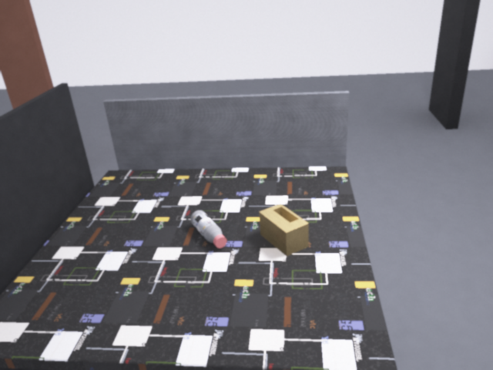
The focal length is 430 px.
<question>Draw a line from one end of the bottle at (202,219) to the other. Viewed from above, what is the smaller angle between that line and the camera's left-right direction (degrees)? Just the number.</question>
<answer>60</answer>
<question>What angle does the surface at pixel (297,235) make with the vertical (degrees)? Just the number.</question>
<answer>0</answer>
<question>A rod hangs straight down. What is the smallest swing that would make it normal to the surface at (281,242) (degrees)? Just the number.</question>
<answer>90</answer>
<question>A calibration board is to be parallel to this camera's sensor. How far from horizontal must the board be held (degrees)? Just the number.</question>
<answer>62</answer>
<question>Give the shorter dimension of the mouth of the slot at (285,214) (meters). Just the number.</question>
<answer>0.027</answer>
